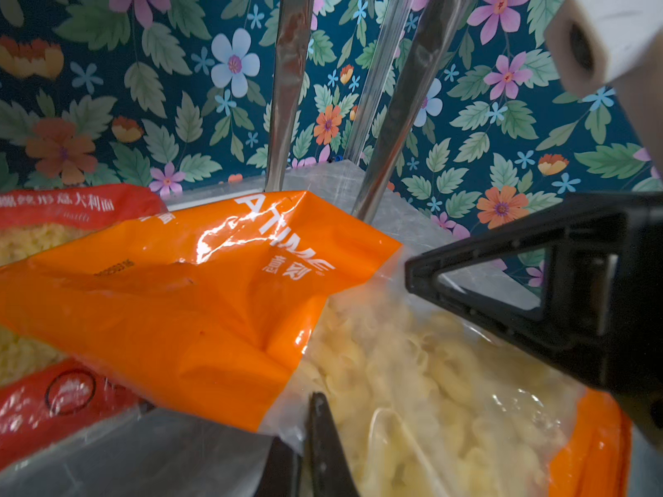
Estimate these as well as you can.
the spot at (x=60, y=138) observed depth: 33.1 cm
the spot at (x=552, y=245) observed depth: 11.3 cm
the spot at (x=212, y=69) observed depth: 41.7 cm
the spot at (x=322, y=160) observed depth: 71.9 cm
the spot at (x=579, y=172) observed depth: 49.2 cm
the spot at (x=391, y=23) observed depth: 59.3 cm
